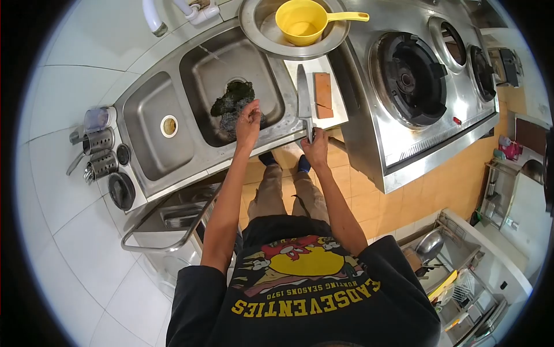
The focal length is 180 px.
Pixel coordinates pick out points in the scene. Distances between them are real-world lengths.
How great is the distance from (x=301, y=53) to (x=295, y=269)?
500 millimetres

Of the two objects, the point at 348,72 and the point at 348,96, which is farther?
the point at 348,96

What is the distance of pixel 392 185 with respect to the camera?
22.28 inches

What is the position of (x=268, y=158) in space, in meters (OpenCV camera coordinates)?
(-0.131, -0.100, 1.227)

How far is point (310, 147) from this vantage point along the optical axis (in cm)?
50.6

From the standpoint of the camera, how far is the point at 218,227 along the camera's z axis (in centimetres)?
33.3

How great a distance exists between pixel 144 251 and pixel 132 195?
33.2 centimetres

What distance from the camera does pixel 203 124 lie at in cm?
59.8

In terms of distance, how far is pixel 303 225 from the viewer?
1.667 feet

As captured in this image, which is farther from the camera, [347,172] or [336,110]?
[347,172]

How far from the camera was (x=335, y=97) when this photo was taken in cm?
55.0

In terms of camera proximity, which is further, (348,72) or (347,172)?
(347,172)

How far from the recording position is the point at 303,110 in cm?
53.8

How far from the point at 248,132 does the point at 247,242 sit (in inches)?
12.77

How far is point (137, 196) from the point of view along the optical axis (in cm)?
60.8

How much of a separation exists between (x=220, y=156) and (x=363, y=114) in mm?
515

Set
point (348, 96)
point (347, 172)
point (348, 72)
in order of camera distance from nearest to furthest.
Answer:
point (348, 72), point (348, 96), point (347, 172)

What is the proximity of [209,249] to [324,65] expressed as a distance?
24.49 inches

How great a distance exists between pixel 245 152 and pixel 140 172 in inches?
23.28

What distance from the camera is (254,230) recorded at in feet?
1.752

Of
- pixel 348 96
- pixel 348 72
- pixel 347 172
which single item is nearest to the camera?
pixel 348 72

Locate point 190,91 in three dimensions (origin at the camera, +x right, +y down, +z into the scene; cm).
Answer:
(-36.9, -31.1, 55.2)

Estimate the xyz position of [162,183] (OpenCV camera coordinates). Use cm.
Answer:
(-52.6, 4.5, 61.4)
